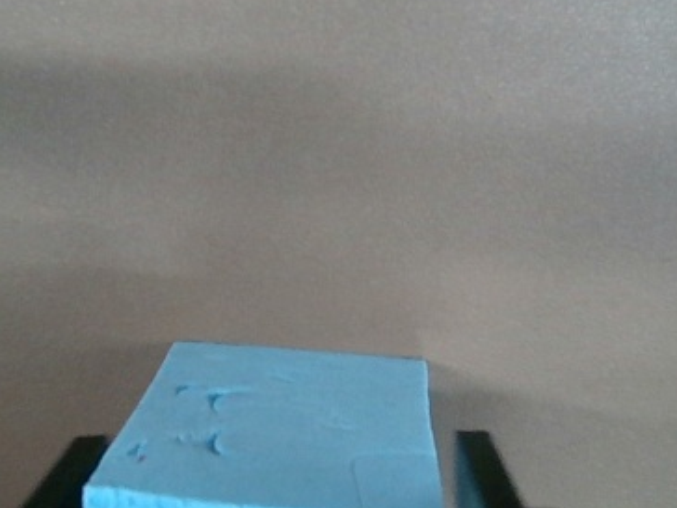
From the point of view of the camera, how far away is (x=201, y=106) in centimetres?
15.6

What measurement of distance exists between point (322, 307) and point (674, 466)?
0.09 meters

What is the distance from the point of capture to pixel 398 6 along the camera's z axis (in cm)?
14.9

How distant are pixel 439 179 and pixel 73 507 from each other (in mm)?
98

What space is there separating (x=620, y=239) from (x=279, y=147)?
79 mm

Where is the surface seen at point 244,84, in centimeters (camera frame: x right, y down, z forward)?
(-2.1, -3.7, 15.5)

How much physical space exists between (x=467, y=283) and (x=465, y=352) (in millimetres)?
17

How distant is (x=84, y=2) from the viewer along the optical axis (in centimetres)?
15.1

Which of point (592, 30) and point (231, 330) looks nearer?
point (592, 30)

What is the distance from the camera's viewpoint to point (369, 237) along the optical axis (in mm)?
164

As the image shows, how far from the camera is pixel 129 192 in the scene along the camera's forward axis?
0.16 metres

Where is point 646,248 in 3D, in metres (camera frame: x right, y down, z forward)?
(0.069, -0.001, 0.163)

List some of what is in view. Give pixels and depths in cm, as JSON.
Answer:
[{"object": "light blue block", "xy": [261, 488], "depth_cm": 11.7}]

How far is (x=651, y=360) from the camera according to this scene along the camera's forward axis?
0.17 metres

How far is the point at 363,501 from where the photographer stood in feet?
0.38

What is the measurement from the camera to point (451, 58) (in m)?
0.15
